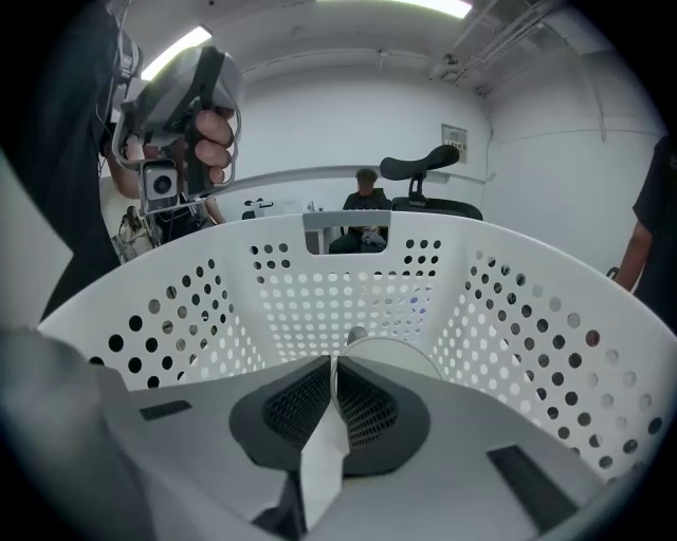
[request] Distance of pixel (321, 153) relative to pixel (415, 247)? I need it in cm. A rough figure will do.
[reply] approx. 254cm
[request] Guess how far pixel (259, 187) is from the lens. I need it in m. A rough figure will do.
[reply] approx. 2.28m
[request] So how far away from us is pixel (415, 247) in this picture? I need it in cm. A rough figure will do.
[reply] approx. 15cm
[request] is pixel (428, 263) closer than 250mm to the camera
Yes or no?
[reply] yes
